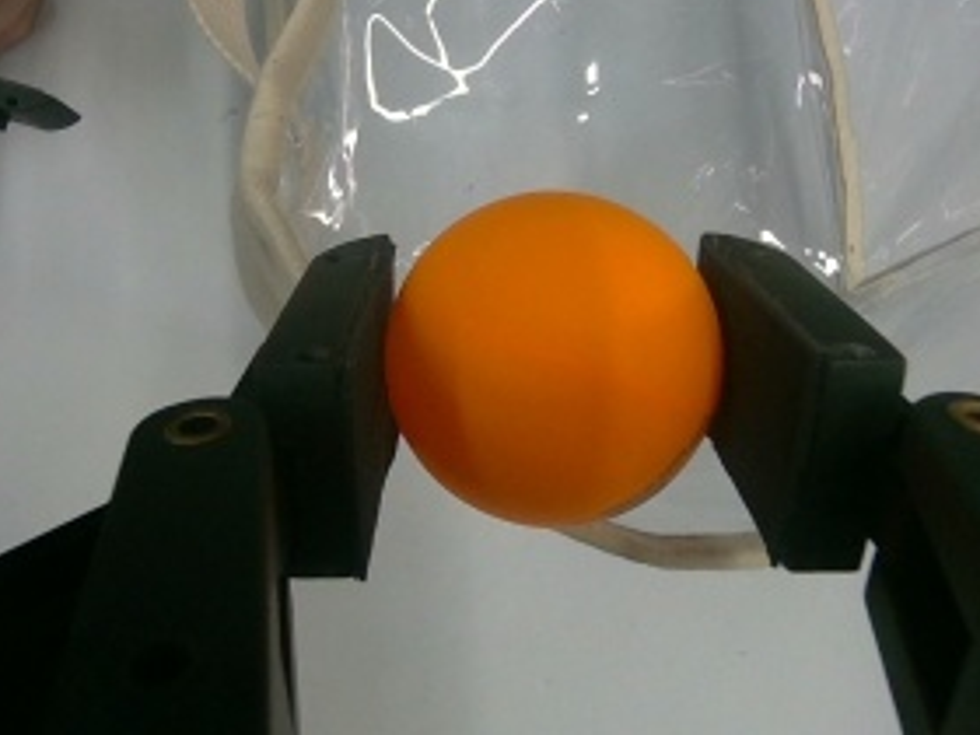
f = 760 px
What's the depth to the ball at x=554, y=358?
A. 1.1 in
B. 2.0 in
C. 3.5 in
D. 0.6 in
C
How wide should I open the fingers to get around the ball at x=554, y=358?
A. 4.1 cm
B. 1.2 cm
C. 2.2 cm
A
